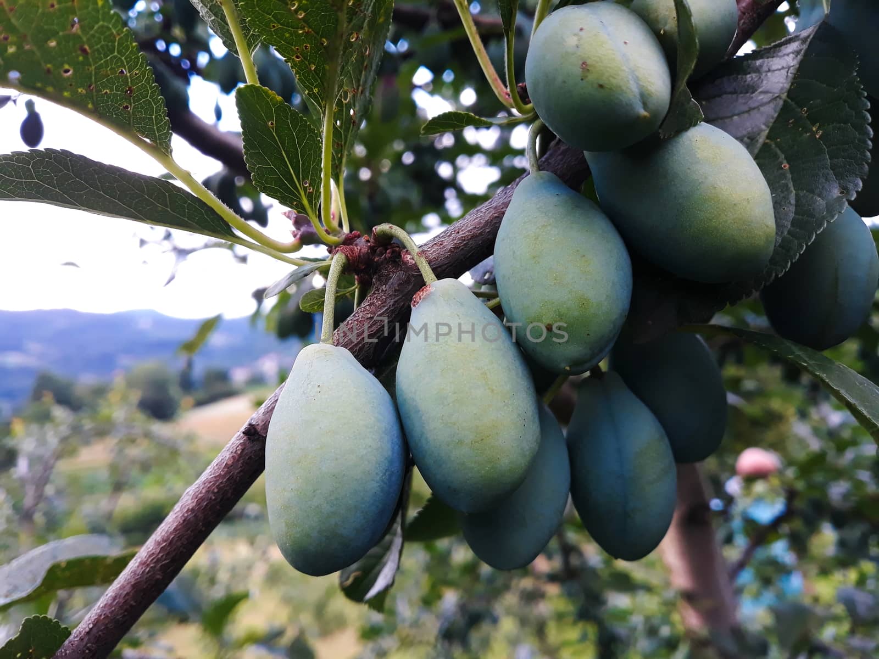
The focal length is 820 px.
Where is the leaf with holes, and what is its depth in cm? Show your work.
Pixel: (789, 155)
Endpoints: (652, 336), (839, 36)
Size in the image = √((839 − 652)² + (336 − 36)²) = 354 px
Actual size ≈ 6.8 cm
Depth = focal length × actual size / size in the image = 820 × 6.8 / 354 = 15.8 cm
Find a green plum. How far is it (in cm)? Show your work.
Pixel: (465, 399)
Endpoints: (440, 279), (488, 508)
Size in the image = √((488 − 440)² + (508 − 279)²) = 234 px
Actual size ≈ 3.8 cm
Depth = focal length × actual size / size in the image = 820 × 3.8 / 234 = 13.3 cm
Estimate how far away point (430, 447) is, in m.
0.134
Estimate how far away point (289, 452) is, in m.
0.132
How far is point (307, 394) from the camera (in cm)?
13.7
